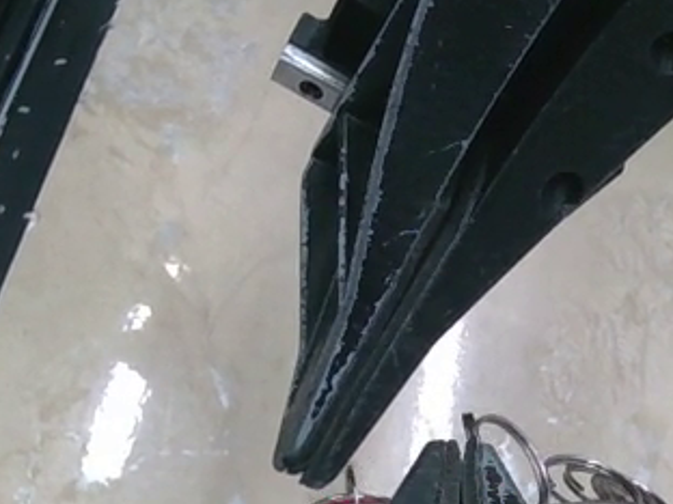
Q: How far does the spot at pixel (55, 173) lie from the point of view of this shot? No need to be exact. Spell it out.
A: Four hundred ninety-six millimetres.
Q: Is it the case that the spot at pixel (510, 18) lies farther from the camera than the spot at pixel (229, 108)?
A: No.
Q: Which is at a greater distance from the camera, the spot at pixel (57, 322) or the spot at pixel (441, 214)?
A: The spot at pixel (57, 322).
Q: How far does the camera sit from the spot at pixel (46, 500)? No need to be exact. Spell it out.
A: Four hundred eight millimetres.
Q: The spot at pixel (434, 1) is how far from the camera? No need to be exact. Spell it out.
A: One hundred forty-five millimetres.
